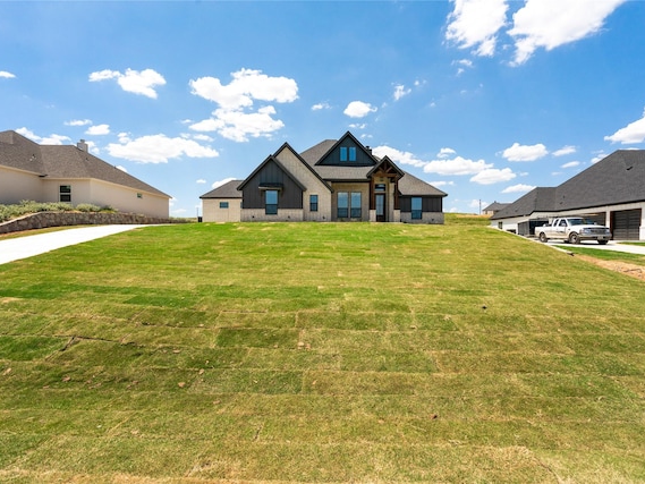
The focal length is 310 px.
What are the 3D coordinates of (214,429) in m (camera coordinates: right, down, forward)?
(-1.37, 2.40, 4.01)

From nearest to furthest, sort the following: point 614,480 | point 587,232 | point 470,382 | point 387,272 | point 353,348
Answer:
point 614,480 < point 470,382 < point 353,348 < point 387,272 < point 587,232

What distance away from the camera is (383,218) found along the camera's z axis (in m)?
29.7

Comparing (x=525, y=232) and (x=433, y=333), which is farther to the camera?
(x=525, y=232)

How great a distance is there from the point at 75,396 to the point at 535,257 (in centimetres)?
1525

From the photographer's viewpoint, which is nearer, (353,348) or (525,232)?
(353,348)

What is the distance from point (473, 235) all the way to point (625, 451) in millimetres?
15278

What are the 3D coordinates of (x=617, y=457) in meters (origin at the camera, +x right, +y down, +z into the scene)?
(3.37, 2.46, 3.44)

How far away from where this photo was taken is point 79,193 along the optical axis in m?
28.3

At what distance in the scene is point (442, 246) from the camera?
14689 millimetres

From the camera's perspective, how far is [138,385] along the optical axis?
16.4ft

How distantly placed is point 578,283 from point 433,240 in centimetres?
689

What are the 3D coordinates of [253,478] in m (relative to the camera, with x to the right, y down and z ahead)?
(-0.71, 2.45, 3.21)

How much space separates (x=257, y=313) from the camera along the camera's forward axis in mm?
7284

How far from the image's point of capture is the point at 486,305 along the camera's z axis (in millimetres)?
7716

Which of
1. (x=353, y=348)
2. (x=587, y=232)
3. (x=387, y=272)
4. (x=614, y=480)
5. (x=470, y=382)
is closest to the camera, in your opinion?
(x=614, y=480)

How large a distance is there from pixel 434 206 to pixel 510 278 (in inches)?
900

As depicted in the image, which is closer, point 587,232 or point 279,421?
point 279,421

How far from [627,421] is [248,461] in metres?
5.03

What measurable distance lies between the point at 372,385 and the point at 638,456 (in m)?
3.20

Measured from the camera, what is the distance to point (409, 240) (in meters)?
15.9

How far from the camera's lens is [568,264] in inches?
471

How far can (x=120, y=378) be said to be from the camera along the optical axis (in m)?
5.22
